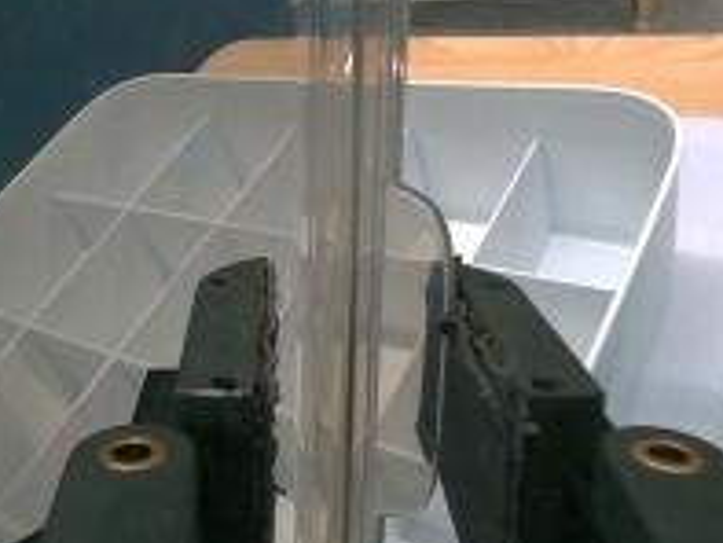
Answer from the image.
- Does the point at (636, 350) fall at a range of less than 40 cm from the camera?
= yes
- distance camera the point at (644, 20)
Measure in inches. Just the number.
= 58.5
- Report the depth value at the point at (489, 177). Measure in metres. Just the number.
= 0.366
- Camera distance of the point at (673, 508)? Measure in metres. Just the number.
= 0.065
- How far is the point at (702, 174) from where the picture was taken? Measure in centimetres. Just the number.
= 37.6
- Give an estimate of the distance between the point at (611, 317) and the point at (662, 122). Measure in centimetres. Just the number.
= 9.1
